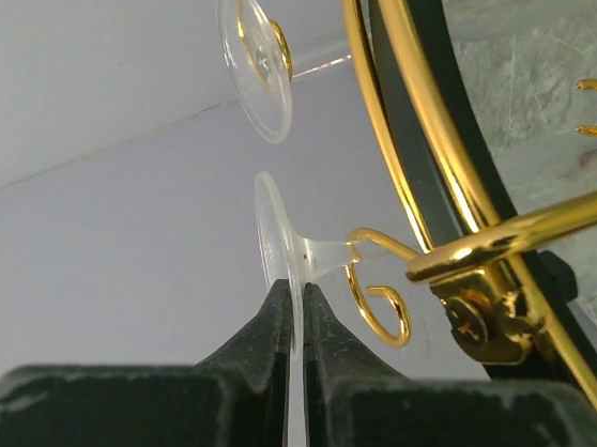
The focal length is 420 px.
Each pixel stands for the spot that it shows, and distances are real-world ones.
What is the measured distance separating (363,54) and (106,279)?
16.75 inches

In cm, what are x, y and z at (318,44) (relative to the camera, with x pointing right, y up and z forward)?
(2.7, 23.9, 56.3)

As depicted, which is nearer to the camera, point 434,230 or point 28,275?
point 434,230

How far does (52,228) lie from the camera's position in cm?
46.1

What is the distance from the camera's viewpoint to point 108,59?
1.411 feet

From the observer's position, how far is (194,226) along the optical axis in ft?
1.537

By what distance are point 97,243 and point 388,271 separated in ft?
1.040

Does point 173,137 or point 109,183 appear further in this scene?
point 173,137

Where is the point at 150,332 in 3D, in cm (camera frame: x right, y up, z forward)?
(-14.6, -10.7, 41.2)

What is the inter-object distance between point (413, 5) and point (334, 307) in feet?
1.244

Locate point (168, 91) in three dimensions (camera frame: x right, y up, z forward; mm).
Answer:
(-153, 156, 498)

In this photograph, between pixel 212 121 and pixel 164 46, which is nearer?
pixel 164 46

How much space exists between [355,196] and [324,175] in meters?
0.045

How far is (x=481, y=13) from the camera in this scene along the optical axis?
14.82 inches

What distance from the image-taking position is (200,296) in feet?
1.412

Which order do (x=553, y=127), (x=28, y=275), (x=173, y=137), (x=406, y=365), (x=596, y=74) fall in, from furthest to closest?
(x=173, y=137)
(x=28, y=275)
(x=406, y=365)
(x=553, y=127)
(x=596, y=74)

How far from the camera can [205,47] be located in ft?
1.565

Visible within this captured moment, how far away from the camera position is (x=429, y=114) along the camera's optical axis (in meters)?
0.064

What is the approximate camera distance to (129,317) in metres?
0.418

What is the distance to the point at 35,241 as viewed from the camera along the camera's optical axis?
0.453m

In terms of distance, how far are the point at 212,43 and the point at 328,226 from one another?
0.805ft

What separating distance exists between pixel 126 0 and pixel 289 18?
0.191 m

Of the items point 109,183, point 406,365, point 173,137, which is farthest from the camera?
point 173,137
